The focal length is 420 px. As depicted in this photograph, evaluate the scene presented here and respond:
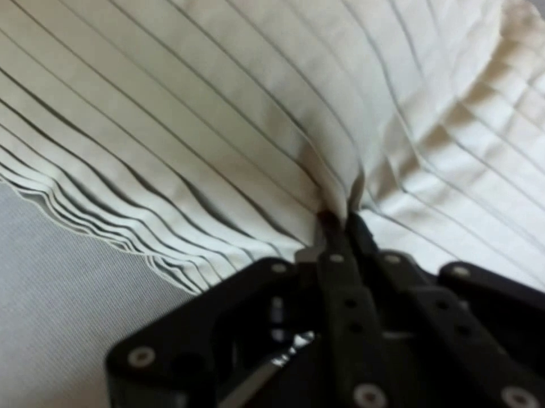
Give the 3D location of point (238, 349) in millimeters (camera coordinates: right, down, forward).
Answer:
(-9, 40, 114)

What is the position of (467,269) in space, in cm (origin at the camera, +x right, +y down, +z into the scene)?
(5.6, 1.9, 12.2)

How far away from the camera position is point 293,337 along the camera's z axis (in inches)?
4.96

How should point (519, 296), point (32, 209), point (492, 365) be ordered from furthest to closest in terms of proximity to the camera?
point (32, 209), point (519, 296), point (492, 365)

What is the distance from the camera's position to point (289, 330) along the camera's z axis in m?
0.12

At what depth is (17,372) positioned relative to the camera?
380mm

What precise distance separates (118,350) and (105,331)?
0.32 m

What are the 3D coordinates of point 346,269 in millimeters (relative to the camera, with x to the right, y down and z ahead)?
(21, 19, 123)

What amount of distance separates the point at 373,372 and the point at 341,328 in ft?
0.05

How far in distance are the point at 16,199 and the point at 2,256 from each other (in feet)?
0.18

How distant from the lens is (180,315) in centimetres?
9.9

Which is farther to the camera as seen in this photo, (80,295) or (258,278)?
(80,295)

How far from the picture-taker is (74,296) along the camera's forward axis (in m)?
0.36

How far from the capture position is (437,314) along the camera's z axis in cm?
9.5

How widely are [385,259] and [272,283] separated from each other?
3.8 cm

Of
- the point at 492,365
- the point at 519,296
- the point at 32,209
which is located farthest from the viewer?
the point at 32,209

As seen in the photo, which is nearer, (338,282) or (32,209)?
(338,282)

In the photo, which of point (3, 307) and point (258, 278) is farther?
point (3, 307)

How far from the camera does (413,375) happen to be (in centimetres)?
8.5

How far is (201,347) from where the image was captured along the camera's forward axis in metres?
0.09

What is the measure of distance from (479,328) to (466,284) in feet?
0.09

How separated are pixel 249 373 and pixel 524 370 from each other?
65 mm

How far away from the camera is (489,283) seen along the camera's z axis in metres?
0.12
